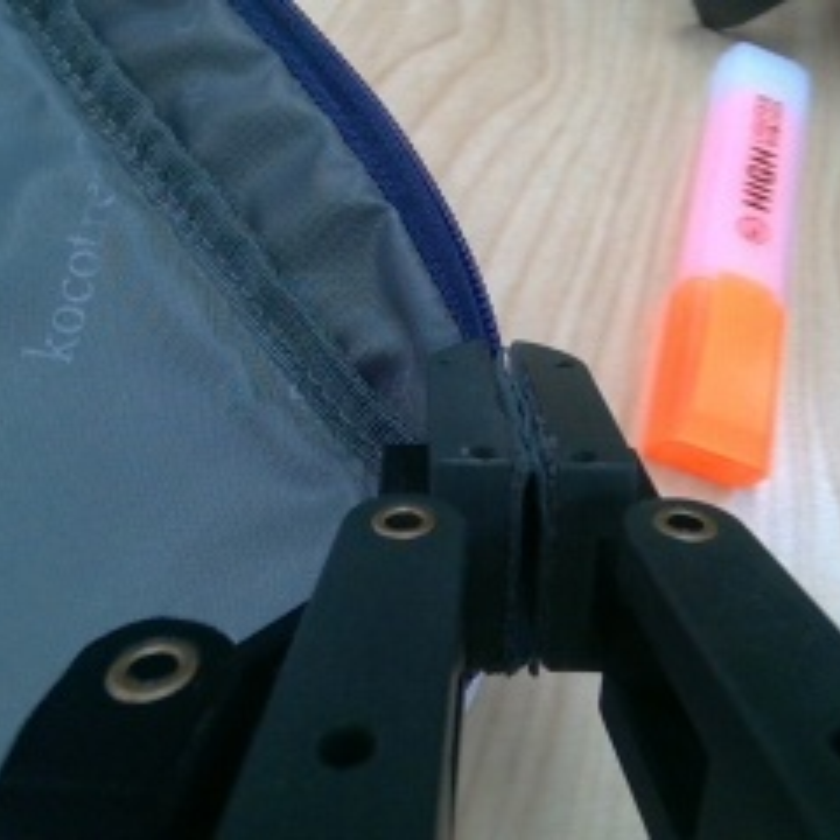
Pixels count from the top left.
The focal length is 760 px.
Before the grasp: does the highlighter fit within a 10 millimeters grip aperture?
no
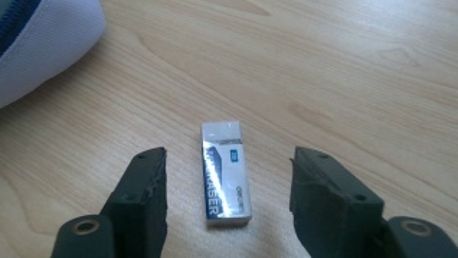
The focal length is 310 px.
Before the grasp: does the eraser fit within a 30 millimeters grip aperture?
yes
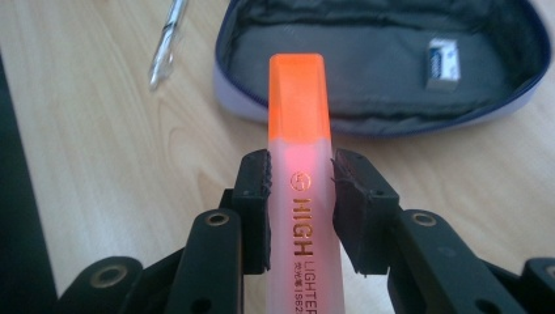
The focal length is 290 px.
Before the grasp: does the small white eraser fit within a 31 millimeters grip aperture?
yes
